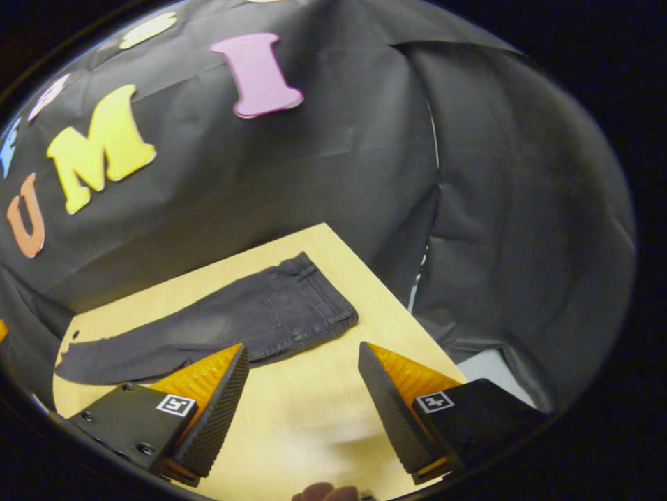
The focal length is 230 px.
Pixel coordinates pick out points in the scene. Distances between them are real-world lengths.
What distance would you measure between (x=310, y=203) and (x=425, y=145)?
1.347 ft

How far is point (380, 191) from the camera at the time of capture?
609 mm

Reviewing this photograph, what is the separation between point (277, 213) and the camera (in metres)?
0.541

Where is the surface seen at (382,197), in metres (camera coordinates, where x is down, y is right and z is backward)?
(-0.171, 0.144, -0.619)

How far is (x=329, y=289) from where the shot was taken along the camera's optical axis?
0.350 metres

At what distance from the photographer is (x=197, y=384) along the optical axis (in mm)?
75

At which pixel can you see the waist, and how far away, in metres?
[321, 293], 0.346 metres

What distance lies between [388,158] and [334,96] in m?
0.241

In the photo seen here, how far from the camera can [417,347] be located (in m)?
0.250

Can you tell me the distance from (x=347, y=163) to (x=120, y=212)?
1.963ft

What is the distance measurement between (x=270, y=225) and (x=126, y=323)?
478 millimetres

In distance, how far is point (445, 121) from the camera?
512 millimetres

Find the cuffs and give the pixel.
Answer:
(70,362)

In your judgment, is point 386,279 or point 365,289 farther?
point 386,279

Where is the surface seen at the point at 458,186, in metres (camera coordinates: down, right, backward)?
(-0.230, 0.405, -0.615)

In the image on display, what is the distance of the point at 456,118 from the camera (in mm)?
479

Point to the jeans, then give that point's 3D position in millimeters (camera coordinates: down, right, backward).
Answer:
[215,328], at (142, -184, -303)

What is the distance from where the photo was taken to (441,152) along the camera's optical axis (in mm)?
590

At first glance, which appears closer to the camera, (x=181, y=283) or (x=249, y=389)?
(x=249, y=389)

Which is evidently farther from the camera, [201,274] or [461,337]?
[461,337]
